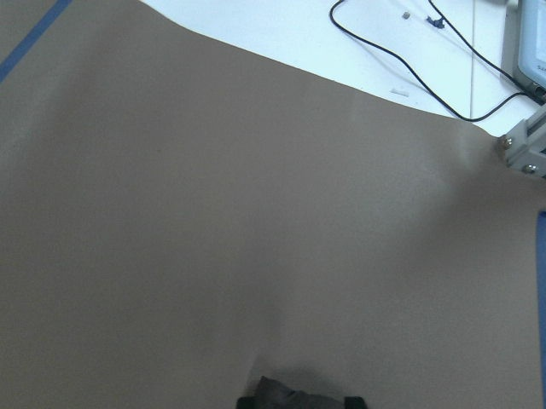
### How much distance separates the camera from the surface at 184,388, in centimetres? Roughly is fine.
21

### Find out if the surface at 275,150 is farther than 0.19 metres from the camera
Yes.

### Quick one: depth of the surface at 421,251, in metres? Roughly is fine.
0.27

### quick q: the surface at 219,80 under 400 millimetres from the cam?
Yes.

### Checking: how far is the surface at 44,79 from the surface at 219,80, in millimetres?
125

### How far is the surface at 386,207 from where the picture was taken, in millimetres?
286

